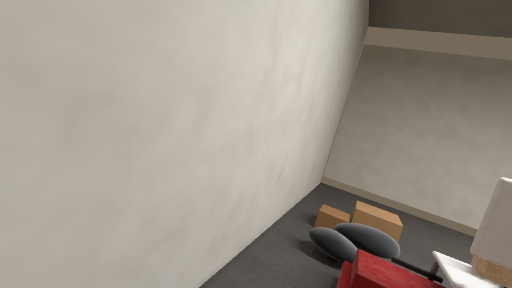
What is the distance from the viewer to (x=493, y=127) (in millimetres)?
4893

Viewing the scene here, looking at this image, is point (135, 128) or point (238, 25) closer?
point (135, 128)

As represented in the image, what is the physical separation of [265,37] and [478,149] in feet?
19.629

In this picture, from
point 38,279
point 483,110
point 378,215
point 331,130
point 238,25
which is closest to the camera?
point 38,279

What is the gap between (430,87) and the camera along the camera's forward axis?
17.531 feet

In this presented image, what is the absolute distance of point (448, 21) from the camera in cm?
398.5

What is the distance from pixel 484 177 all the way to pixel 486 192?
312 millimetres

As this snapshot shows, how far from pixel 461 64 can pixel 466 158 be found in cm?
203.0

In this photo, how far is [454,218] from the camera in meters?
5.156

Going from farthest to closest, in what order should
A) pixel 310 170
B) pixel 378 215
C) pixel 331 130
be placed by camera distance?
pixel 331 130 → pixel 310 170 → pixel 378 215

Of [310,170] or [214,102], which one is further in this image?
[310,170]

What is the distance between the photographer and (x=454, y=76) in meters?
5.164

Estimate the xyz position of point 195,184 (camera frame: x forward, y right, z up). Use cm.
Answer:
(110.0, -28.1, -18.8)

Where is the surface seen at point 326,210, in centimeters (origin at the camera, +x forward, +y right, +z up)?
(283.9, 84.6, -79.8)

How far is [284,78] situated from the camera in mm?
1686

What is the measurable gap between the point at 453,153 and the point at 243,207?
5.606m

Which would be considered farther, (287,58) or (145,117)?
(287,58)

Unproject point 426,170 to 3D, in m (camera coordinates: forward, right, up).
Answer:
(5.370, 3.869, -0.601)

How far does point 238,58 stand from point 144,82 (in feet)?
1.706

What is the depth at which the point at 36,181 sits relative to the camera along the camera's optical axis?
1.786 feet

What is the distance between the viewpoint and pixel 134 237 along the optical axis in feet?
2.822

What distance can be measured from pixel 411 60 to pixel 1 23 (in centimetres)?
672.6

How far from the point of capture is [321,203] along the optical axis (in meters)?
3.837
